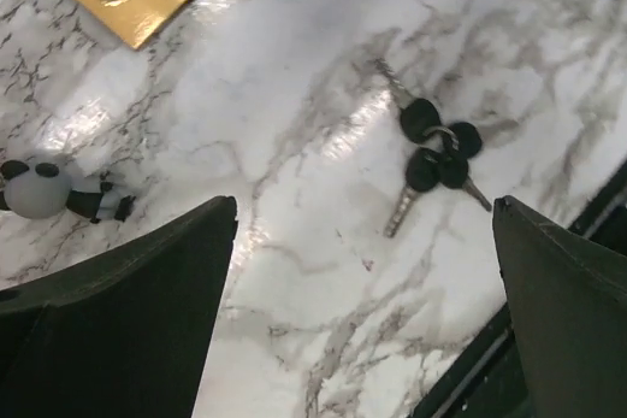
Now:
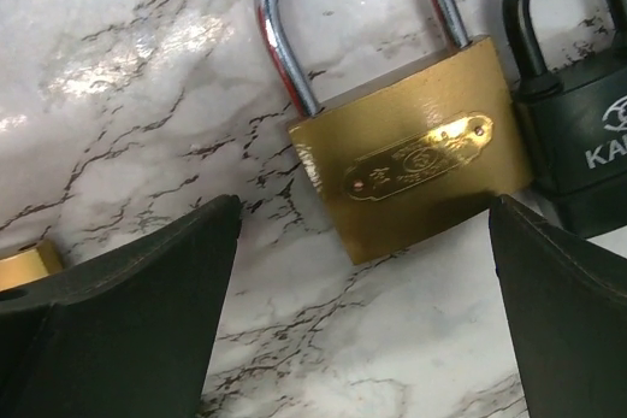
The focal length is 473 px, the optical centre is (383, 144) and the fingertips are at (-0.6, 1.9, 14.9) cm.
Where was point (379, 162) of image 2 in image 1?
out of view
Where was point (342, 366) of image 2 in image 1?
[178, 142]
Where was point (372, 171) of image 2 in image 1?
out of view
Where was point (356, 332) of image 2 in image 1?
[175, 113]
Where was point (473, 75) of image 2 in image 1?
out of view
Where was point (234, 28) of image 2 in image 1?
out of view
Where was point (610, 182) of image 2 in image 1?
out of view
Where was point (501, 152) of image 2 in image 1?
out of view
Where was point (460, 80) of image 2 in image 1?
out of view
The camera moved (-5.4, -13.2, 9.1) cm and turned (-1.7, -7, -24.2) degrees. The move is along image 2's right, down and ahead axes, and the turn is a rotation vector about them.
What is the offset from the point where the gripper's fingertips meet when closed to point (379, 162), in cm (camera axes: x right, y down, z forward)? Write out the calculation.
Same point in image 1: out of view, so can't triangulate
Estimated depth ~ 14.0 cm
Right of the camera = (x - centre x) * depth / focal length = (379 - 383) * 14.0 / 473 = -0.1 cm
Down from the camera = (y - centre y) * depth / focal length = (162 - 144) * 14.0 / 473 = 0.5 cm
Offset = (right, down, depth) - fingertips = (-0.1, 0.5, 14.0) - (-0.6, 1.9, 14.9) = (0.5, -1.4, -0.9) cm
Would closing now pinch that exact spot? maybe
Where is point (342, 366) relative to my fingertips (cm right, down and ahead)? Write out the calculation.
Same point in image 1: (178, 142)
Lens distortion: small
With the camera's turn undone = (178, 142) rotated by (1.7, 7, 24.2) degrees = (262, 60)
Shift in y = 60 - 366 = -306 px
Pixels from centre = 60 - 144 = -84 px
Depth = (focal length * move down - pixels from centre * move ahead) / shift = (473 * (-13.2) - (-84) * 9.1) / (-306) = (-6243.6 - (-764.4)) / (-306) = -5479.2 / (-306) = 17.9 cm
Right of the camera = (x - centre x) * depth / focal length = (342 - 383) * 17.9 / 473 = -1.6 cm
Down from the camera = (y - centre y) * depth / focal length = (366 - 144) * 17.9 / 473 = 8.4 cm
Offset = (right, down, depth) - fingertips = (-1.6, 8.4, 17.9) - (-0.6, 1.9, 14.9) = (-1.0, 6.5, 3.0) cm
Would closing now pinch that exact spot? no
